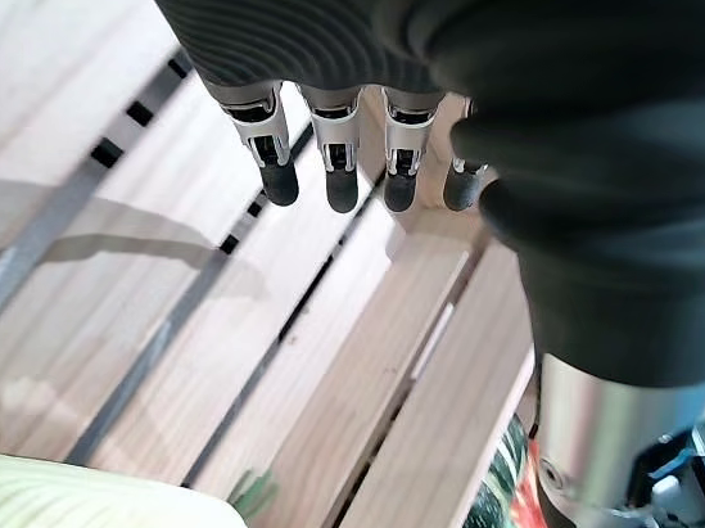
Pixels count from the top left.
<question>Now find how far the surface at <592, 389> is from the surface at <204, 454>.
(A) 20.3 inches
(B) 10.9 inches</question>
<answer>B</answer>
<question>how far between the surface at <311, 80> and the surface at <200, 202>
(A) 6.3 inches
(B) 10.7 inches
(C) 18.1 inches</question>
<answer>A</answer>
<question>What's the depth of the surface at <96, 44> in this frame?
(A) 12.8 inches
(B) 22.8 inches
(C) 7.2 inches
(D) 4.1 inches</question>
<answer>C</answer>
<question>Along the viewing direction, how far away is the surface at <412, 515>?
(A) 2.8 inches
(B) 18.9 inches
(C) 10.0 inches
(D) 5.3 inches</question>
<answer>C</answer>
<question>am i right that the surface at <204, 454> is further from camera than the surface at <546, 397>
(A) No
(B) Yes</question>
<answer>B</answer>
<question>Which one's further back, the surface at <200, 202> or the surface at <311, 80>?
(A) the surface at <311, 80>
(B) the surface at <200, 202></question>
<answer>B</answer>
